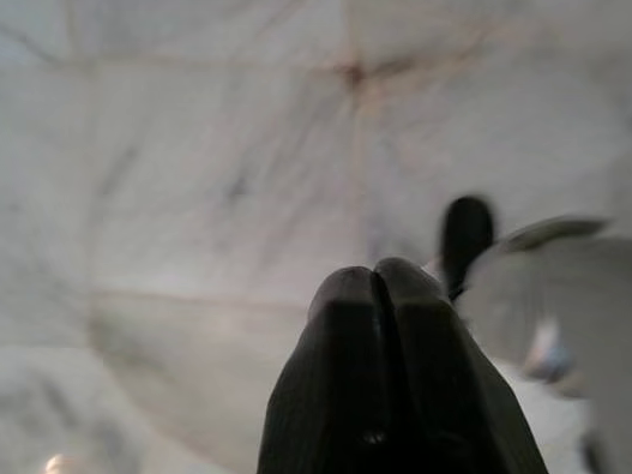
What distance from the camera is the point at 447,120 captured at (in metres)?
0.617

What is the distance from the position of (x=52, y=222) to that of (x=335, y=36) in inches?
19.61

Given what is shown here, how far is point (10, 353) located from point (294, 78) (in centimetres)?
60.1

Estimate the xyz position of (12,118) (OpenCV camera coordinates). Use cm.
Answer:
(-47.4, -18.5, 78.0)

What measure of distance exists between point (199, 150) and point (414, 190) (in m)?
0.294

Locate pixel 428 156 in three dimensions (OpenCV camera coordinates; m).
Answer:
(0.146, -0.103, 0.622)

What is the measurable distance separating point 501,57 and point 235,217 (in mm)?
402

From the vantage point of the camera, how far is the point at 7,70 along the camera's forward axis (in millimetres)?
782

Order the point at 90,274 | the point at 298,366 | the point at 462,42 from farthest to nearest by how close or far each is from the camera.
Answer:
1. the point at 90,274
2. the point at 462,42
3. the point at 298,366

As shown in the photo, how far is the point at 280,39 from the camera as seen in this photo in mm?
647

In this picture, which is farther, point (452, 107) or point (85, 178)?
point (85, 178)

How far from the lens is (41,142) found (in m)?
0.761

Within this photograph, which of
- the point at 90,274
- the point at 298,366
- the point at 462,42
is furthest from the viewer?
the point at 90,274

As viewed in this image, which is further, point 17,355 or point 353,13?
point 17,355

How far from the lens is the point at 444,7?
24.13 inches

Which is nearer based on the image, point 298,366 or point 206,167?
point 298,366

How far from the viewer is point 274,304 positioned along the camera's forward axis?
0.663 meters

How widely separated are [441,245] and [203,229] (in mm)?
322

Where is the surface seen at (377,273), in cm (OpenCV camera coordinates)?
(1.2, 0.7, 9.2)

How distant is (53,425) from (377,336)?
83.6cm

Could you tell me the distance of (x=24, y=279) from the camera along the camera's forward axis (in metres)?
0.757

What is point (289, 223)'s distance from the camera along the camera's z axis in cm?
65.4

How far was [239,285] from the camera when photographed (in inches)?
26.32
